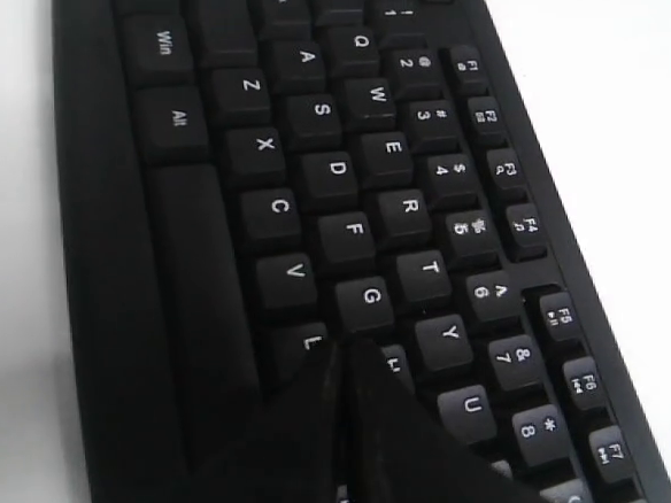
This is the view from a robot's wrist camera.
**Is the gripper pointing at the keyboard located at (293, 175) tightly enough, meaning within 0.9 inches?**
No.

**What is the remaining forward travel for the fingers to reach the keyboard?**
2.2 inches.

